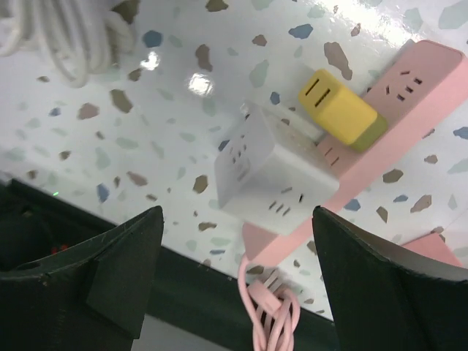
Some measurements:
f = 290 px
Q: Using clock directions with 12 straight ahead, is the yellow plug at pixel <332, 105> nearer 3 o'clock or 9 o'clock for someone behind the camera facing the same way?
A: 3 o'clock
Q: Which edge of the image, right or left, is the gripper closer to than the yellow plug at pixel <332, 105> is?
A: left
